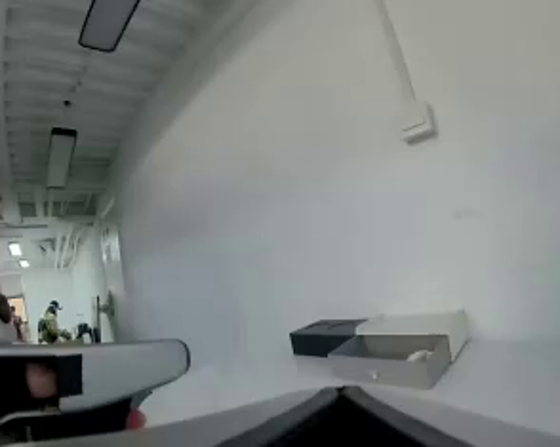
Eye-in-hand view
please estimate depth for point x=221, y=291 That's 143.1 centimetres.
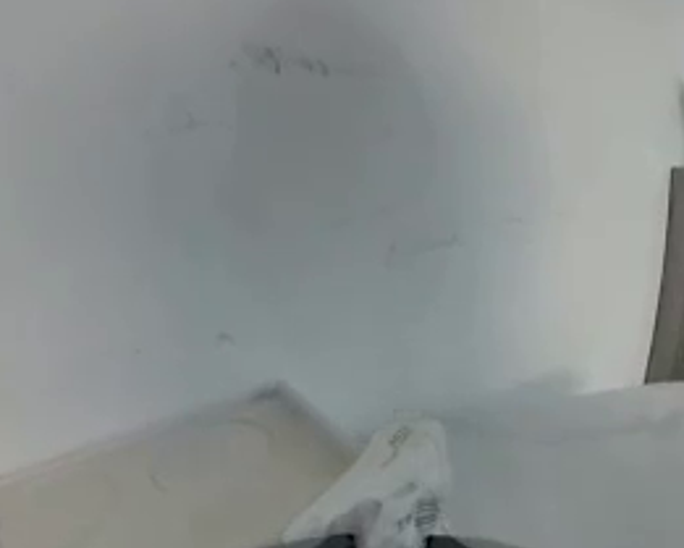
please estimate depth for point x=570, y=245 That's 52.2 centimetres.
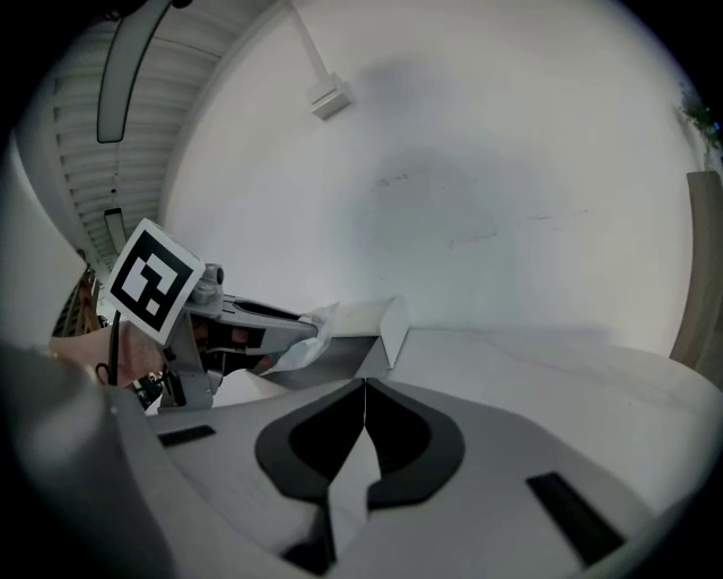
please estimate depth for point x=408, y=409 That's 6.5 centimetres.
